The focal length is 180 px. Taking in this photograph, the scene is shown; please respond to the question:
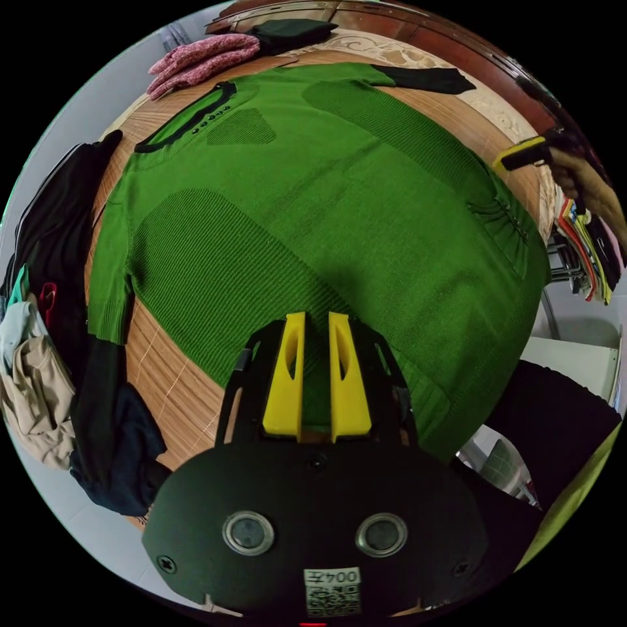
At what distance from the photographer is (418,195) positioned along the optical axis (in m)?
0.161

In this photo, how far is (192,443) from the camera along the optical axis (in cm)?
18.4

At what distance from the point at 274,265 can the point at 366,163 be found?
160 mm

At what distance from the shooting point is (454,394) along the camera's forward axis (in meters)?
0.164

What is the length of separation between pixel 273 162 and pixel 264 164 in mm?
11

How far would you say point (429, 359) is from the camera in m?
0.165

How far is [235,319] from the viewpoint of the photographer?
170 millimetres

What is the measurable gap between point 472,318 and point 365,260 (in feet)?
0.457

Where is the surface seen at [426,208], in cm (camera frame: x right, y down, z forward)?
(12.4, -12.4, 16.1)

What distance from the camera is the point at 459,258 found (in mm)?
160

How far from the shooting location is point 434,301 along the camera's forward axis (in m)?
0.163

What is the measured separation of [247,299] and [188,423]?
183mm

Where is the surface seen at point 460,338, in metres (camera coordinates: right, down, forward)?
(0.158, 0.021, 0.163)

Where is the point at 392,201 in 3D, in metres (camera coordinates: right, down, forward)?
(0.081, -0.125, 0.162)

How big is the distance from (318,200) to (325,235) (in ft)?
0.136

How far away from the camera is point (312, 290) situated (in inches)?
6.63

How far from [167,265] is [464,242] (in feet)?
1.147

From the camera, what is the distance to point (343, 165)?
0.532 feet
